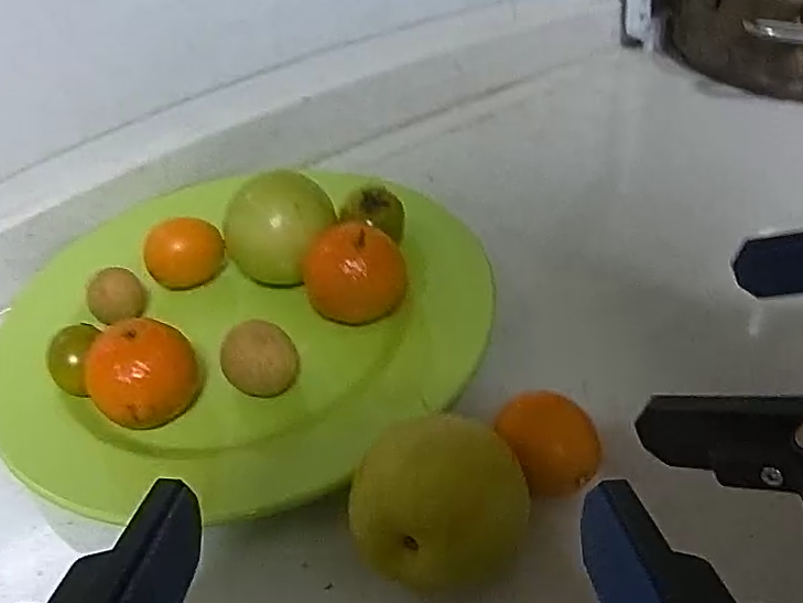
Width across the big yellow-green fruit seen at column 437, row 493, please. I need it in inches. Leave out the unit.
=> 1.9
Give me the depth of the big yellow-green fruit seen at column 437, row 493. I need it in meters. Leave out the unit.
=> 0.163
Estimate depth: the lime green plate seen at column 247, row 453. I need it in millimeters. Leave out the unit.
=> 219
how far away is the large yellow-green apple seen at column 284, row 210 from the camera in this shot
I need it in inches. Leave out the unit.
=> 10.9
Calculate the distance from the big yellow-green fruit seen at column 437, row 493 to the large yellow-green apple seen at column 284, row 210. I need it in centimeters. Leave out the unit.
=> 15.3
